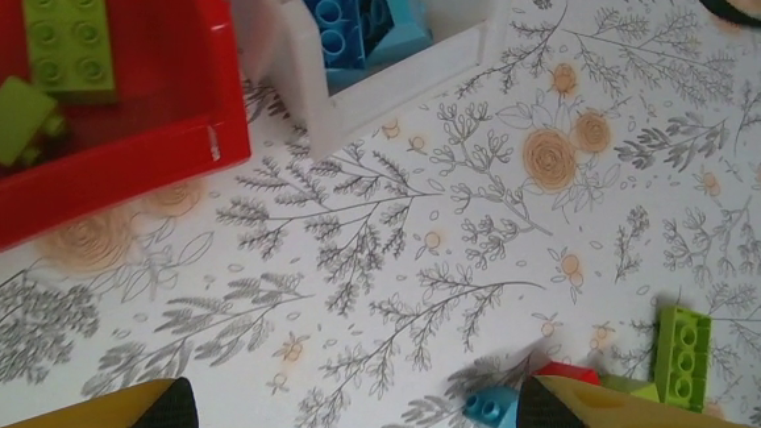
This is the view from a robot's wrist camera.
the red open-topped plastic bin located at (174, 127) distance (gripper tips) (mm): 148
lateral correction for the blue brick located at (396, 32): right
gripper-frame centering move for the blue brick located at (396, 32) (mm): right by 21; up by 43
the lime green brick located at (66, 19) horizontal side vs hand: left
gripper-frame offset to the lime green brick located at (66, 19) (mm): left by 122; up by 52; forward by 162
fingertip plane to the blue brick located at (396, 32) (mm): 187
